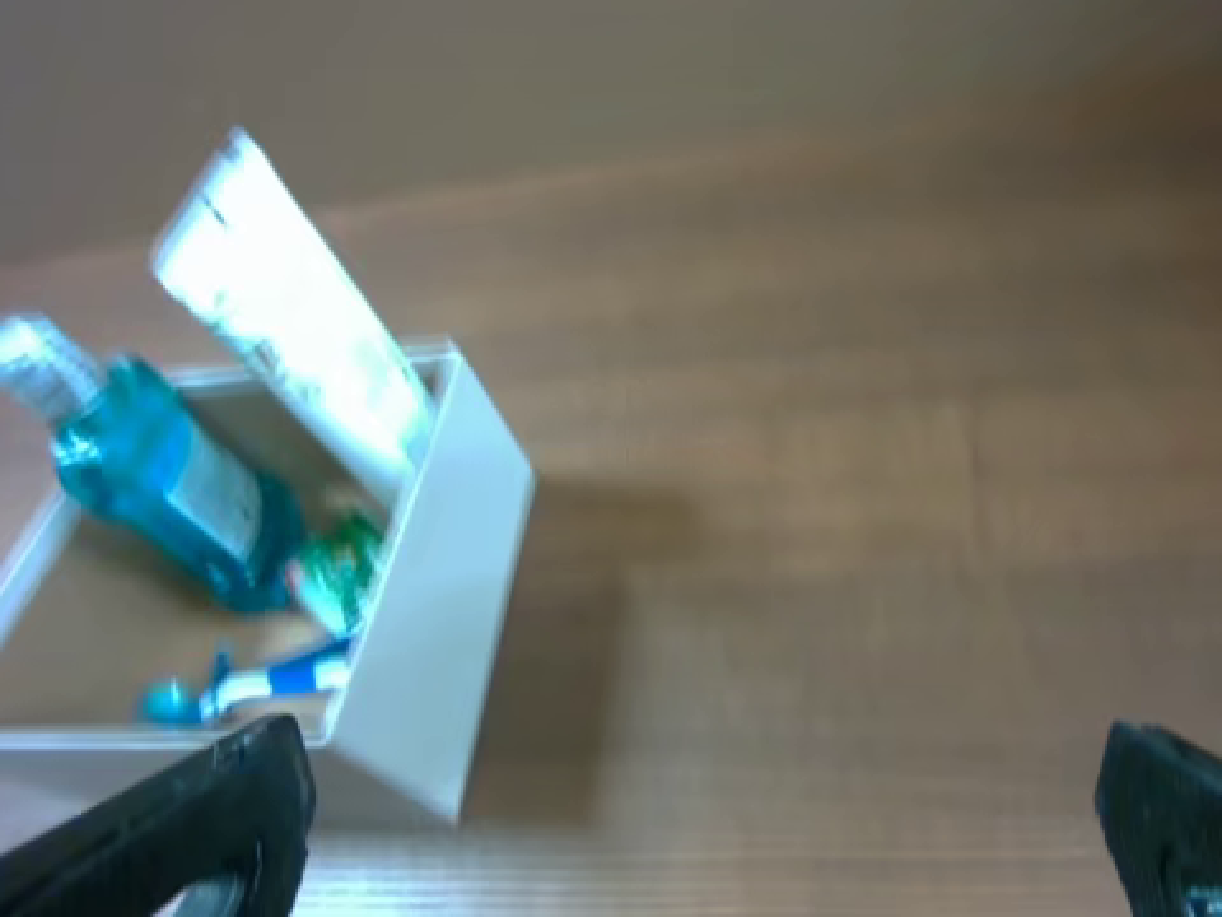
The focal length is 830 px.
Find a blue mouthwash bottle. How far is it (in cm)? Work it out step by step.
Location: (154, 475)
Edges: (96, 514), (187, 411)
Size in pixels = √((187 − 96)² + (514 − 411)²) = 137 px
True size ≈ 6.0 cm
Distance from the camera = focal length × true size ÷ size in pixels = 830 × 6.0 ÷ 137 = 36.4 cm
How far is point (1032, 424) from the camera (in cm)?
41.9
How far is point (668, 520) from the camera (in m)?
0.427
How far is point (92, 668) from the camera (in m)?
0.382
